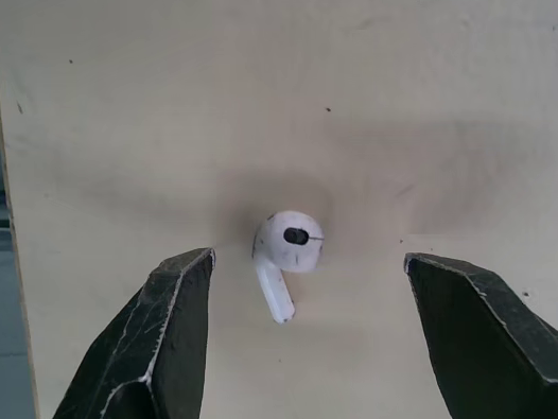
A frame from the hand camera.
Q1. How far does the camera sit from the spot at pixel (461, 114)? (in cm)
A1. approximately 9.7 cm

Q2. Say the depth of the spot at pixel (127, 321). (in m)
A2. approximately 0.069 m

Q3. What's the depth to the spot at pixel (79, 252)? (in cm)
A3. approximately 10.5 cm

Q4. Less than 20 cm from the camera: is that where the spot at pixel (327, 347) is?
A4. yes

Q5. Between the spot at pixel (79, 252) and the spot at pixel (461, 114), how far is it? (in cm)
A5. approximately 10.0 cm

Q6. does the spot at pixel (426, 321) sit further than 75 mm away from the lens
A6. yes

